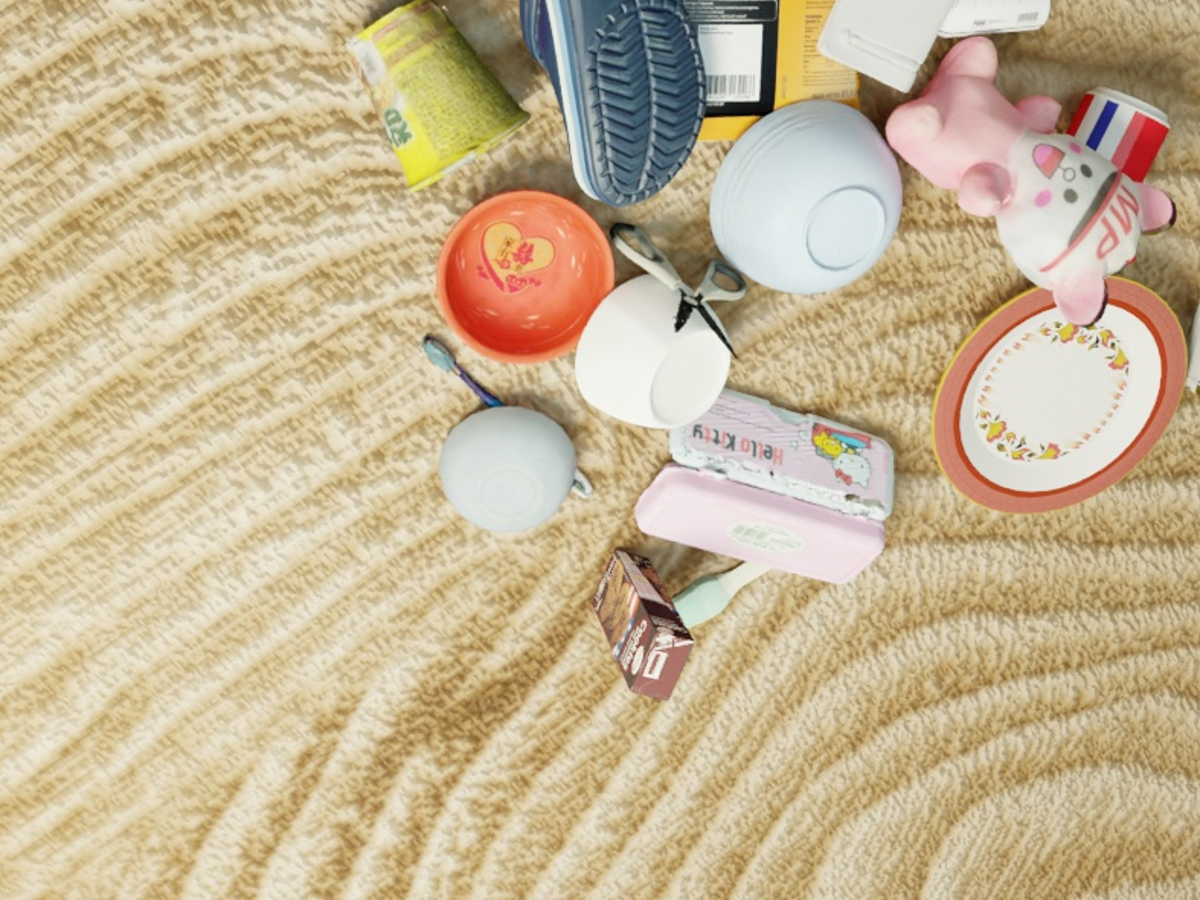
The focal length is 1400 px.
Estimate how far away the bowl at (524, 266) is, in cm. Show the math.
Edges: (435, 276), (615, 276)
Real span ≈ 13.2 cm
Span in the image = 615 - 435 = 180 px
Distance = focal length · real span / span in the image = 1400 · 13.2 / 180 = 102.7 cm
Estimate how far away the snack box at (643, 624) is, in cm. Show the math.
Edges: (609, 561), (673, 691)
Real span ≈ 11.2 cm
Span in the image = √((673 - 609)² + (691 - 561)²) = 145 px
Distance = focal length · real span / span in the image = 1400 · 11.2 / 145 = 108.1 cm
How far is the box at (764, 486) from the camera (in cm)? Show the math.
Edges: (650, 483), (883, 548)
Real span ≈ 19.6 cm
Span in the image = √((883 - 650)² + (548 - 483)²) = 242 px
Distance = focal length · real span / span in the image = 1400 · 19.6 / 242 = 113.4 cm
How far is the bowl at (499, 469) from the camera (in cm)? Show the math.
Edges: (438, 469), (577, 469)
Real span ≈ 10.6 cm
Span in the image = 577 - 438 = 139 px
Distance = focal length · real span / span in the image = 1400 · 10.6 / 139 = 106.8 cm
